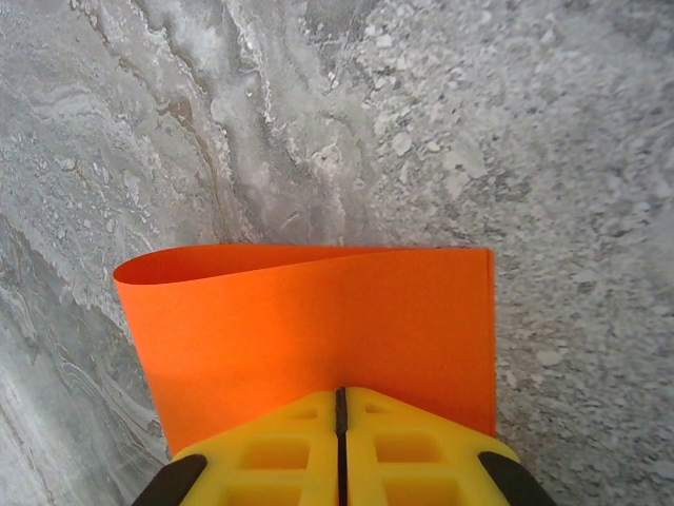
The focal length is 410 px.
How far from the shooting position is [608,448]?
0.219 ft

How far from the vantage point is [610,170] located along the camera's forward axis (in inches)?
2.38

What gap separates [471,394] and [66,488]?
227 mm

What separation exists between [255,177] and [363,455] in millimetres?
66

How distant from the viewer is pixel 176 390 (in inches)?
4.34

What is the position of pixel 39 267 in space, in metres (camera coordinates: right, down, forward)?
(-0.132, 0.006, 0.180)

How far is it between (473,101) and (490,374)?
49 millimetres

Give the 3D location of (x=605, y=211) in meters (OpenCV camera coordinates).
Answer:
(0.040, -0.006, 0.062)

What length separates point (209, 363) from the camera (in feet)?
0.335

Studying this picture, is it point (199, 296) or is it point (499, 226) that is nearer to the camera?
point (499, 226)

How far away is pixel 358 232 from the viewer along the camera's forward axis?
0.086 metres

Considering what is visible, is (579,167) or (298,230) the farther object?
(298,230)

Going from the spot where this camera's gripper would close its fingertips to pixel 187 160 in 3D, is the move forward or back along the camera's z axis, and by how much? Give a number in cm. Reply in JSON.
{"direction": "forward", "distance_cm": 1.9}

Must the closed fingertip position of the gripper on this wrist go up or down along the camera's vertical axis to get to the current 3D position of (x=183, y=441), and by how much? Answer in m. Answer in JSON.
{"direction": "down", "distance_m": 0.017}

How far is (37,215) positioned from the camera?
0.172m

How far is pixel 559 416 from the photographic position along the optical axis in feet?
0.230

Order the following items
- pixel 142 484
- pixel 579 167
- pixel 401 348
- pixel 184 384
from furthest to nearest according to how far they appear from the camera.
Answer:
pixel 142 484 > pixel 184 384 > pixel 401 348 > pixel 579 167

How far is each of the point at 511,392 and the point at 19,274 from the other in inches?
8.65

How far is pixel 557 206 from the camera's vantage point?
0.065 meters

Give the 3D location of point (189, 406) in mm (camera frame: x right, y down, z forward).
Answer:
(-40, 41, 110)

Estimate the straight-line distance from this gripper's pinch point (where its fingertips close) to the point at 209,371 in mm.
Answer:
35

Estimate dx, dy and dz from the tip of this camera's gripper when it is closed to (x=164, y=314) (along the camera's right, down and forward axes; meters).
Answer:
(-0.045, -0.020, 0.010)

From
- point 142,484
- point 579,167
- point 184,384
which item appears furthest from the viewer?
point 142,484

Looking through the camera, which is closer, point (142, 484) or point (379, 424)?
point (379, 424)

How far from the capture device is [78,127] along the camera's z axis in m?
0.142

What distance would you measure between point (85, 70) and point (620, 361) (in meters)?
0.164
